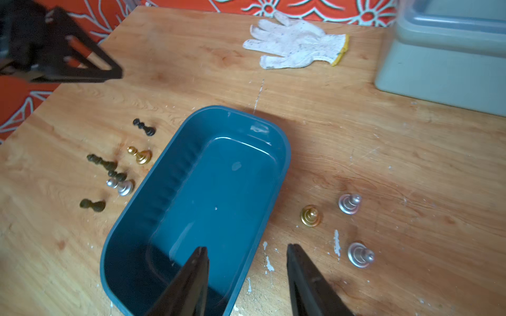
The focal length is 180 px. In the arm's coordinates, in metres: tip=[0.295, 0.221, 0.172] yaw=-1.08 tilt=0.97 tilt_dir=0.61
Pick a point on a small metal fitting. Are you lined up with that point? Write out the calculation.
Small metal fitting: at (350, 201)
Spot straight below the gripper: (268, 256)
Error right in the image ≈ 0.103 m
Error up in the image ≈ 0.054 m
Image right, in the arm's axes = (cos(yaw), sin(yaw)) = (cos(-1.08), sin(-1.08)) = (0.471, -0.882)
Image up, in the arm's axes = (-sin(yaw), cos(yaw)) = (0.882, 0.471)
Move = error right * image right + error up * image up = 0.103 * (0.471, -0.882) + 0.054 * (0.882, 0.471) = (0.096, -0.065) m
New position = tip + move = (0.295, 0.221) + (0.096, -0.065) = (0.391, 0.156) m
Distance to move = sqrt(0.096^2 + (-0.065)^2) = 0.116 m
Lined up (within 0.02 m)? 0.116 >= 0.02, so no
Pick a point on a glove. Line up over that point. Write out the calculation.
Glove: at (297, 41)
Spot straight below the gripper: (268, 256)
Error right in the image ≈ 0.083 m
Error up in the image ≈ 0.378 m
Image right, in the arm's axes = (cos(yaw), sin(yaw)) = (cos(-1.08), sin(-1.08)) = (0.471, -0.882)
Image up, in the arm's axes = (-sin(yaw), cos(yaw)) = (0.882, 0.471)
Move = error right * image right + error up * image up = 0.083 * (0.471, -0.882) + 0.378 * (0.882, 0.471) = (0.372, 0.105) m
New position = tip + move = (0.295, 0.221) + (0.372, 0.105) = (0.667, 0.326) m
Distance to move = sqrt(0.372^2 + 0.105^2) = 0.387 m
Lined up to begin with (within 0.02 m)? 0.387 >= 0.02, so no
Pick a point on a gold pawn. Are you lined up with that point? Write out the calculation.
Gold pawn: at (143, 156)
Spot straight below the gripper: (268, 256)
Error right in the image ≈ -0.219 m
Error up in the image ≈ 0.148 m
Image right, in the arm's axes = (cos(yaw), sin(yaw)) = (cos(-1.08), sin(-1.08)) = (0.471, -0.882)
Image up, in the arm's axes = (-sin(yaw), cos(yaw)) = (0.882, 0.471)
Move = error right * image right + error up * image up = -0.219 * (0.471, -0.882) + 0.148 * (0.882, 0.471) = (0.027, 0.263) m
New position = tip + move = (0.295, 0.221) + (0.027, 0.263) = (0.322, 0.484) m
Distance to move = sqrt(0.027^2 + 0.263^2) = 0.264 m
Lined up (within 0.02 m)? 0.264 >= 0.02, so no
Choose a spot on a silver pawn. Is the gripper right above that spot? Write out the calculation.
Silver pawn: at (125, 186)
Spot straight below the gripper: (268, 256)
Error right in the image ≈ -0.241 m
Error up in the image ≈ 0.098 m
Image right, in the arm's axes = (cos(yaw), sin(yaw)) = (cos(-1.08), sin(-1.08)) = (0.471, -0.882)
Image up, in the arm's axes = (-sin(yaw), cos(yaw)) = (0.882, 0.471)
Move = error right * image right + error up * image up = -0.241 * (0.471, -0.882) + 0.098 * (0.882, 0.471) = (-0.027, 0.259) m
New position = tip + move = (0.295, 0.221) + (-0.027, 0.259) = (0.268, 0.480) m
Distance to move = sqrt((-0.027)^2 + 0.259^2) = 0.260 m
Lined up (within 0.02 m)? 0.260 >= 0.02, so no
